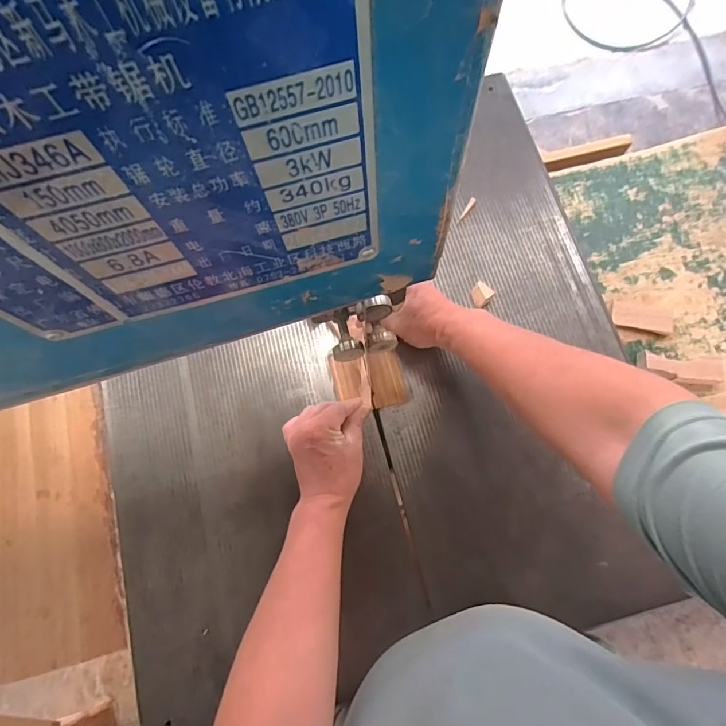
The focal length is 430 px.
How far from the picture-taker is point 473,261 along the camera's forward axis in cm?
60.5

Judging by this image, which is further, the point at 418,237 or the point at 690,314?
the point at 690,314

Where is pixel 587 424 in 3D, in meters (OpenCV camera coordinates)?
(0.171, 0.048, 0.323)

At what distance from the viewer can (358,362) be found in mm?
559

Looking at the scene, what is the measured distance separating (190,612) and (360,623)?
193 mm

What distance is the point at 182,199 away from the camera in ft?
0.38

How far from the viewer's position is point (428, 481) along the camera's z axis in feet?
1.67

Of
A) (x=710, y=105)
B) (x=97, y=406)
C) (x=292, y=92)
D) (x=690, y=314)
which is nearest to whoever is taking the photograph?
(x=292, y=92)

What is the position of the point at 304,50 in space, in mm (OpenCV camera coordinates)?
(-11, -60, 89)

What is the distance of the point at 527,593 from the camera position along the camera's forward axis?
0.46m

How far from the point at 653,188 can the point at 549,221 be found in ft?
0.98

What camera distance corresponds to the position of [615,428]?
0.31 m

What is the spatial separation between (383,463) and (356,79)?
1.505ft

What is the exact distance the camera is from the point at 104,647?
45.6 centimetres

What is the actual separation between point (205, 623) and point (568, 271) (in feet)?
2.06

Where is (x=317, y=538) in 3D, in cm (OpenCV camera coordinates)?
(-4.2, 16.8, 39.9)

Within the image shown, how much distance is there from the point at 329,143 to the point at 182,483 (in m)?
0.50

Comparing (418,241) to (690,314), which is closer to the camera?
(418,241)

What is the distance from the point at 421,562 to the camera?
48.0 centimetres

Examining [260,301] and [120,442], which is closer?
[260,301]

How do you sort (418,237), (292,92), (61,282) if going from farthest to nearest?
(418,237), (61,282), (292,92)

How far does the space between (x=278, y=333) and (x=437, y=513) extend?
305 millimetres

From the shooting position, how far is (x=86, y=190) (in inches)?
4.13
